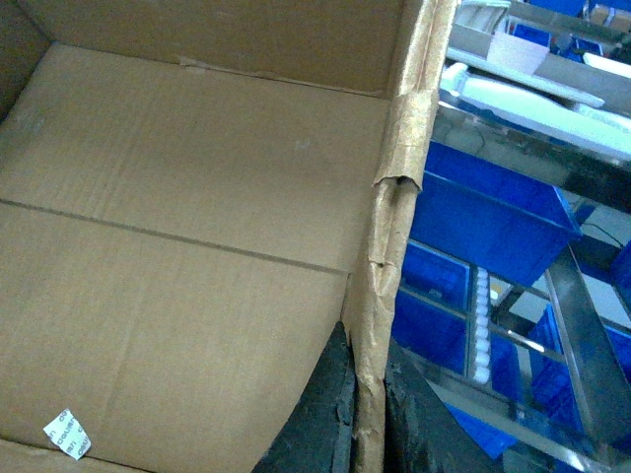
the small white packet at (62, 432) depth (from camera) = 0.243 metres
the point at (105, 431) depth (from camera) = 0.243 metres
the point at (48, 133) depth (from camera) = 0.312 metres
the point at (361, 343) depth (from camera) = 0.077 metres
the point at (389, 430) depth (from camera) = 0.081 metres
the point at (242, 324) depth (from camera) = 0.259 metres
